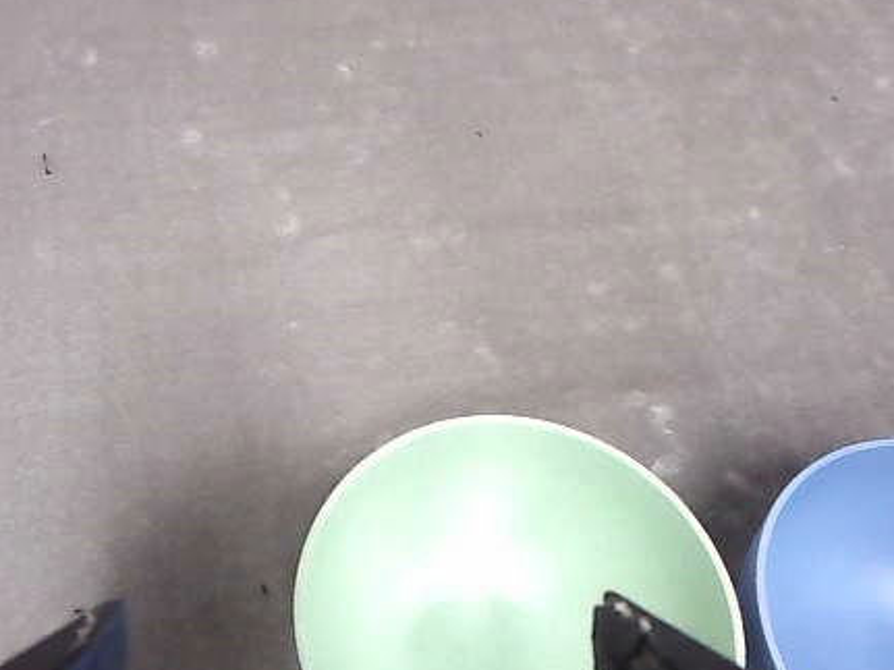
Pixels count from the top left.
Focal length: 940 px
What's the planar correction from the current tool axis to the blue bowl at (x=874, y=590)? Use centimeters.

right: 21.7 / down: 12.9

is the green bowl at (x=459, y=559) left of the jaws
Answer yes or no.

No

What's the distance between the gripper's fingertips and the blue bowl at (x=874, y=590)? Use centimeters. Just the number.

34.7

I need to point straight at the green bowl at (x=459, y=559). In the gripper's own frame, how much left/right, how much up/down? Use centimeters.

right: 4.0 / down: 11.1

